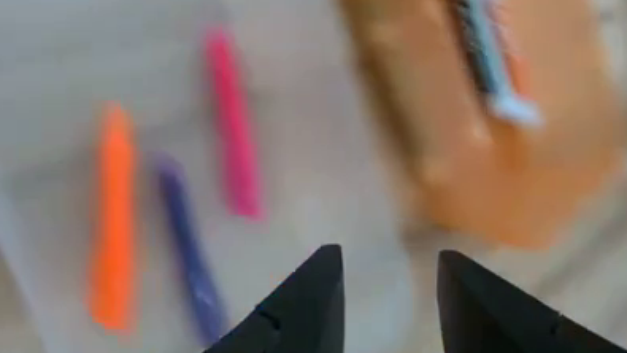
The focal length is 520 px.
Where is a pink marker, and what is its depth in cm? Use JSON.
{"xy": [235, 123], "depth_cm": 23.7}
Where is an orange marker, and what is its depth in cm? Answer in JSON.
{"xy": [111, 298], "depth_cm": 20.5}
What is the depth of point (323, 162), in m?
0.27
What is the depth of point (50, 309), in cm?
19.6
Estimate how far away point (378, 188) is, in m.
0.29
